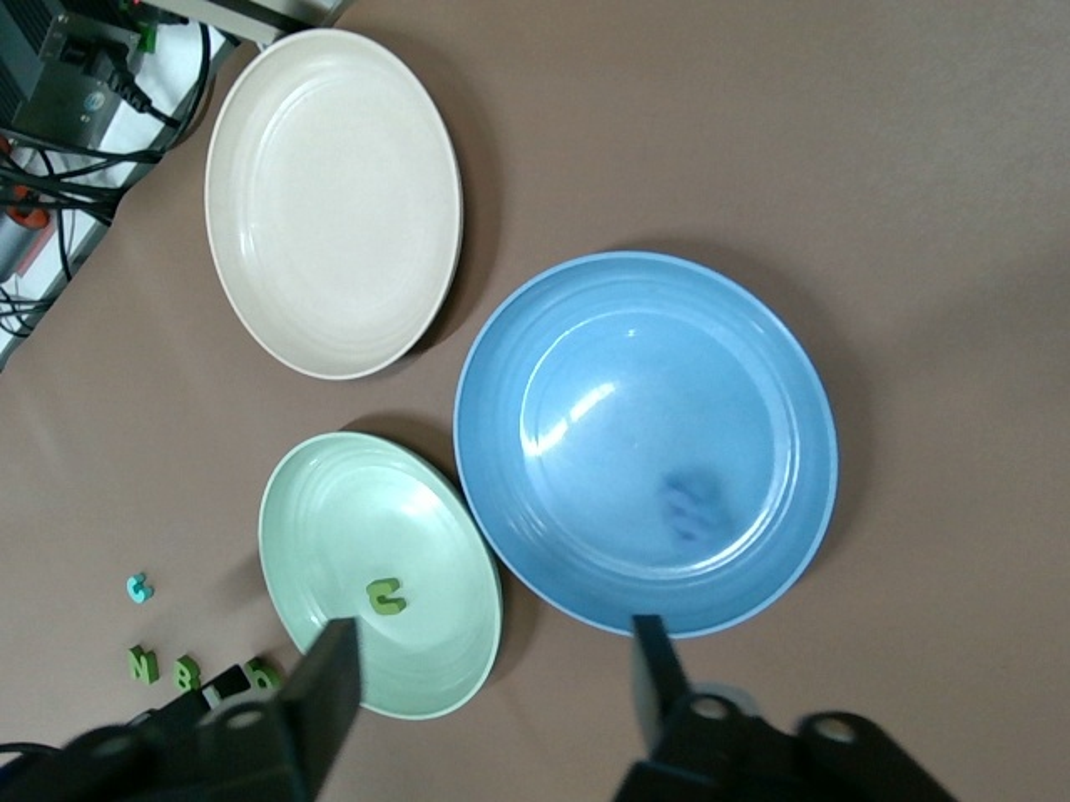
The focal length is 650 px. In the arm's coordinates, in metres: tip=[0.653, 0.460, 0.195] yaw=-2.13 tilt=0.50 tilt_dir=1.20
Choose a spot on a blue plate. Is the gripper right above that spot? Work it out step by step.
Blue plate: pixel (644, 430)
Spot straight below the gripper: (688, 454)
Gap right in the image ≈ -0.023 m
Gap up in the image ≈ 0.010 m
Image right, in the arm's axes = (cos(yaw), sin(yaw)) = (cos(-2.13), sin(-2.13)) = (-0.531, -0.848)
Image up, in the arm's axes = (-sin(yaw), cos(yaw)) = (0.848, -0.531)
Move = gap right × image right + gap up × image up = -0.023 × (-0.531, -0.848) + 0.010 × (0.848, -0.531) = (0.021, 0.014) m
Target = tip + move = (0.653, 0.460) + (0.021, 0.014) = (0.674, 0.474) m
Length of the move = √(0.021² + 0.014²) = 0.025 m
Lined up (within 0.02 m)? 0.025 ≥ 0.02, so no
